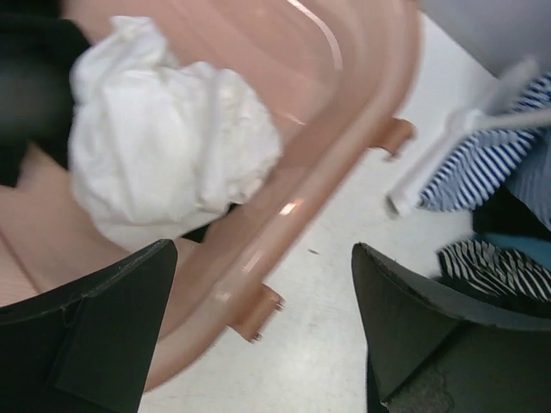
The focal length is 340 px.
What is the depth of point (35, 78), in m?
0.21
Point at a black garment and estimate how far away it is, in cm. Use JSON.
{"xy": [504, 214], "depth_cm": 47.2}
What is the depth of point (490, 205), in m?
0.48
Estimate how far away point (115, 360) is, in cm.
9.7
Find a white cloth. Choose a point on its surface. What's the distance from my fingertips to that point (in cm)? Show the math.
Where the fingertips would meet: at (262, 249), depth ≈ 14.9 cm
White cloth: at (173, 142), depth ≈ 22.7 cm
Forward = object depth − fingertip depth = 22.7 − 14.9 = 7.8 cm
Right of the fingertips ≈ -6.2 cm
Down from the fingertips ≈ -6.3 cm
Total distance = √(forward² + right² + down²) = √(7.8² + (-6.2)² + (-6.3)²) = 11.8 cm
